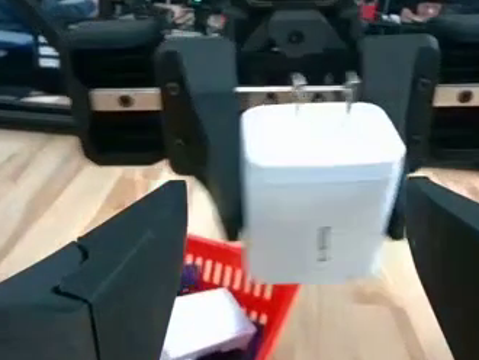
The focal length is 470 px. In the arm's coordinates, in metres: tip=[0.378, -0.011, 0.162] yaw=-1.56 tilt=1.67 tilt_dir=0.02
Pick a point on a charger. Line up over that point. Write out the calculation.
Charger: pixel (318, 193)
Spot straight below the gripper: (306, 203)
Offset right in the picture ≈ 0.003 m
Offset up in the picture ≈ 0.005 m
Picture right, in the arm's axes = (cos(yaw), sin(yaw)) = (cos(-1.56), sin(-1.56)) = (0.011, -1.000)
Picture up, in the arm's axes = (-sin(yaw), cos(yaw)) = (1.000, 0.011)
Move = offset right × picture right + offset up × picture up = 0.003 × (0.011, -1.000) + 0.005 × (1.000, 0.011) = (0.005, -0.003) m
Goal = tip + move = (0.378, -0.011) + (0.005, -0.003) = (0.383, -0.014) m
Distance to move = √(0.005² + (-0.003)²) = 0.006 m
Lined up before the move (within 0.02 m)? 0.006 < 0.02, so yes
